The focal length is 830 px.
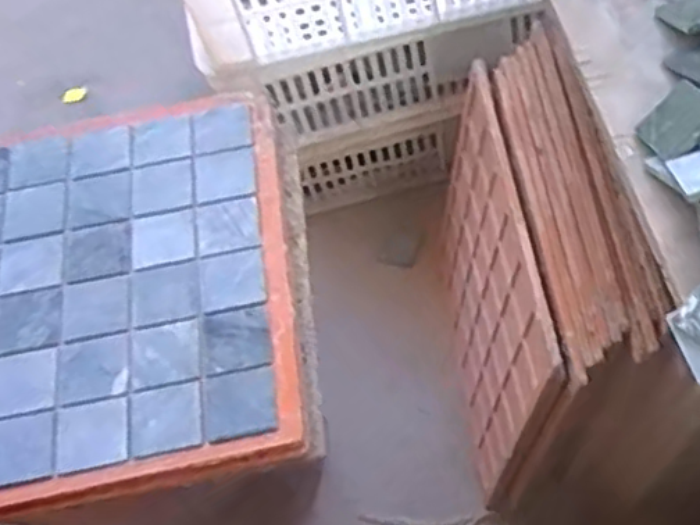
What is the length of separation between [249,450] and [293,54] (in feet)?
1.723

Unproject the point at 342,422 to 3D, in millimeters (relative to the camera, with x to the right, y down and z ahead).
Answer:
(-7, 194, 1008)

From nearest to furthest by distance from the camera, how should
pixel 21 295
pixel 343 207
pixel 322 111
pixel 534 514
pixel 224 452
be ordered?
pixel 224 452, pixel 21 295, pixel 534 514, pixel 322 111, pixel 343 207

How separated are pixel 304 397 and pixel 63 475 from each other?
17.4 cm

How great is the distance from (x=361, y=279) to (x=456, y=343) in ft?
0.713

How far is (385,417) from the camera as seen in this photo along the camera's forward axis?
1.005 metres

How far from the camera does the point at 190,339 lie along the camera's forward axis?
2.195ft

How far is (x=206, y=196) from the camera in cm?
74.8

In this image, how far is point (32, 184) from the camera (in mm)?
772

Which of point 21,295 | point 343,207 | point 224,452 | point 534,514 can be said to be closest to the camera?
point 224,452

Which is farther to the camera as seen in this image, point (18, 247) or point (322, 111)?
point (322, 111)

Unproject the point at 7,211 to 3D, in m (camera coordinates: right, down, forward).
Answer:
(-0.283, -0.042, 0.760)

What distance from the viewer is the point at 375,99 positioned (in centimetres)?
109.0

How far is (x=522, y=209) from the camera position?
2.429ft

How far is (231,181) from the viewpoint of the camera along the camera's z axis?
2.470ft

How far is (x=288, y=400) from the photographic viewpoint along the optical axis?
2.067ft

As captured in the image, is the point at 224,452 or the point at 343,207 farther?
the point at 343,207

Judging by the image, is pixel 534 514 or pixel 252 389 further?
pixel 534 514

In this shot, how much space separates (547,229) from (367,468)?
0.414m

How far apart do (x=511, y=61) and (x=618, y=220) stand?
0.226 meters

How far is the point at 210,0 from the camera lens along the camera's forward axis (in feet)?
2.933

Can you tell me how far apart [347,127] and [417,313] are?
10.38 inches

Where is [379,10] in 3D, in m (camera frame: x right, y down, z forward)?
(0.037, -0.289, 0.968)
